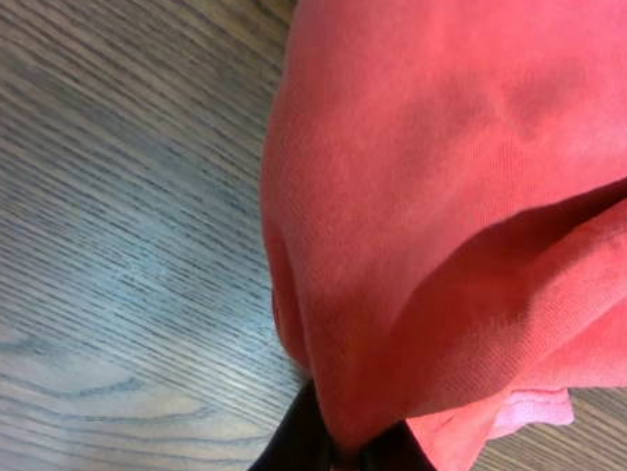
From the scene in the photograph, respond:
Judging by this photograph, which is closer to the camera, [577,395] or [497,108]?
[497,108]

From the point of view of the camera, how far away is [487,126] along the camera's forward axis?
13.0 centimetres

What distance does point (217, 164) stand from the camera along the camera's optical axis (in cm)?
14.5

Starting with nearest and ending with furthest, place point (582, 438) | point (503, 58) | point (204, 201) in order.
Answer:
point (503, 58) → point (204, 201) → point (582, 438)

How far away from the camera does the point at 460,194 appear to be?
0.13 m

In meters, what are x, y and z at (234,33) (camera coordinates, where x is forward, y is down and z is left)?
(0.130, -0.058, 0.022)

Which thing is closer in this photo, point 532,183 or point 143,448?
point 532,183

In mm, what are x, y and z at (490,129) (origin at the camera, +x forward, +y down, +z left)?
(131, -32, -53)

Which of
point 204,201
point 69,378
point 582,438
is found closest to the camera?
point 204,201

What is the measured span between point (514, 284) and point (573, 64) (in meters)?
0.07

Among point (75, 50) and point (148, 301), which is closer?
point (75, 50)

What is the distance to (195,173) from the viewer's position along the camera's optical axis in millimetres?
147

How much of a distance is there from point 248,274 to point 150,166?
0.159ft

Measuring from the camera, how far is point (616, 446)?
0.673ft

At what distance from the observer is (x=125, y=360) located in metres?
0.18

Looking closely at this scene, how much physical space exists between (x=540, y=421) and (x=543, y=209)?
0.337 ft

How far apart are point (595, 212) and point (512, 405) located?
3.34 inches

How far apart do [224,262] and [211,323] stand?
0.086 ft

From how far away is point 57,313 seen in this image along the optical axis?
0.546 ft

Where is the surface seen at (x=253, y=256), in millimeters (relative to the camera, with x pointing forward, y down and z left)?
(159, 7, 20)

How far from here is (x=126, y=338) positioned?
0.17m

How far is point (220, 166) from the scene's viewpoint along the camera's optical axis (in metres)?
0.15

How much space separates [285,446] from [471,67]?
0.361 feet
